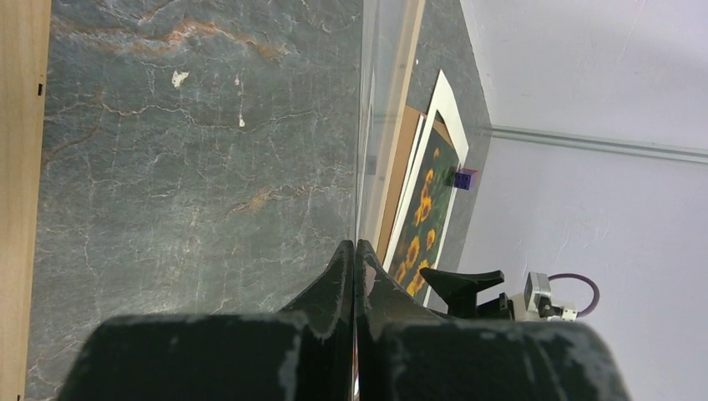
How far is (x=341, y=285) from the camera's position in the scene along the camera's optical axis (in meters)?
0.094

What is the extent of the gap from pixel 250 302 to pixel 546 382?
26.5 centimetres

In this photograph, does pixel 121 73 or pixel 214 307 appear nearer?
pixel 121 73

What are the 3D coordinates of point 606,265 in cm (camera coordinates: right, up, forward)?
(61.2, -15.7, 88.7)

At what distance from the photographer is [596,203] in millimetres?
920

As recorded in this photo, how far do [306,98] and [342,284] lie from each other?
0.687 ft

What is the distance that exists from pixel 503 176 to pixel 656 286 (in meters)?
0.438

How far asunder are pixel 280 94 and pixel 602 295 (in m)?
0.954

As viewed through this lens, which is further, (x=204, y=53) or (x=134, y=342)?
(x=204, y=53)

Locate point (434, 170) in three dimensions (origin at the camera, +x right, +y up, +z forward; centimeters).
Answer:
(12.2, 5.2, 59.3)

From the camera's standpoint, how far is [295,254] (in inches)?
12.11

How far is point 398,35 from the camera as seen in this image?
1.321ft

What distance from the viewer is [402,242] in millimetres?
534

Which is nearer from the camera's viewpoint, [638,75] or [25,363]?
[25,363]

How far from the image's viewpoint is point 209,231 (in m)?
0.223

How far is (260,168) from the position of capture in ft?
0.819

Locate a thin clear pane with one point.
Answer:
(365, 125)

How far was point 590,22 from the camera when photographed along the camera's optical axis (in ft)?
1.792
